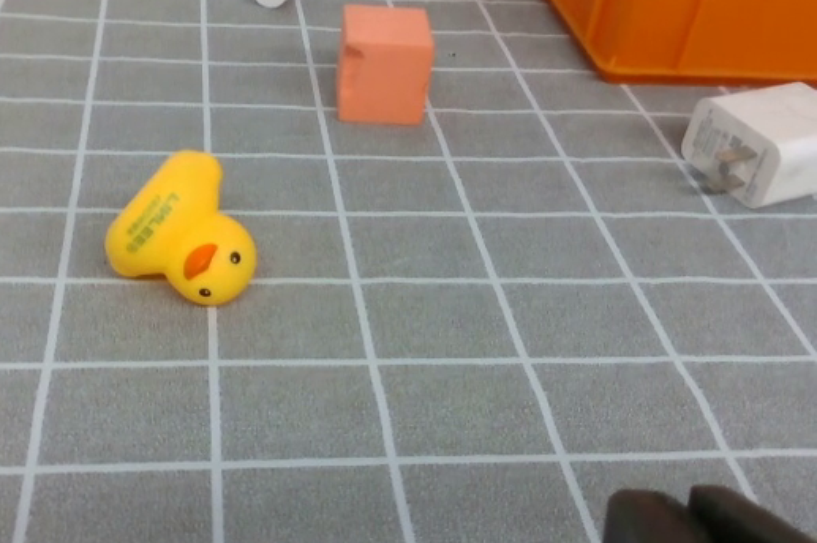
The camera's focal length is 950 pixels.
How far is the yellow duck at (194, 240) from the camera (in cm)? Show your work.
Real size ≈ 4.3 cm
Endpoints: (139, 192), (246, 284)
Size in the image = √((246 - 139)² + (284 - 192)²) = 141 px
Depth = focal length · real size / size in the image = 950 · 4.3 / 141 = 29.0 cm
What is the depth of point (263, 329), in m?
0.307
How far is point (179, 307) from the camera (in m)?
0.312
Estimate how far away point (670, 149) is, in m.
0.419
